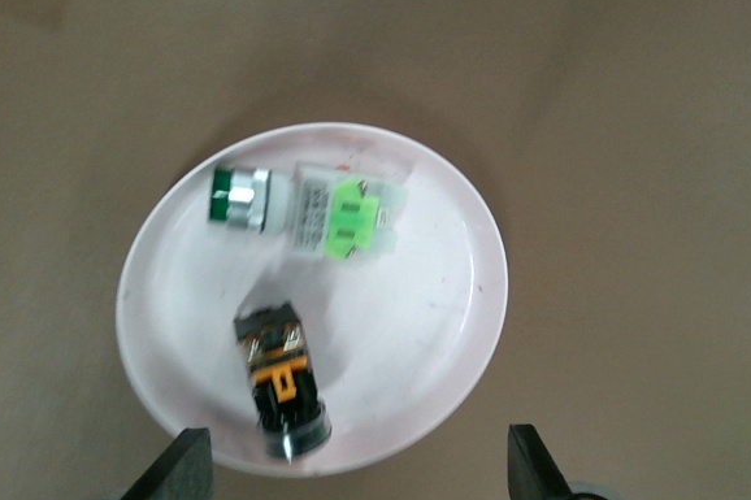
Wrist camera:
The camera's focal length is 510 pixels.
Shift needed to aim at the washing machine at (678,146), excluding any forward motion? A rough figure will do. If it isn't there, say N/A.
N/A
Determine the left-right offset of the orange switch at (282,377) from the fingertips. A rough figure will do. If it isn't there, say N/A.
Approximately 40 millimetres left.
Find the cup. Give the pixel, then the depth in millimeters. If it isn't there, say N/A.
N/A
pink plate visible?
yes
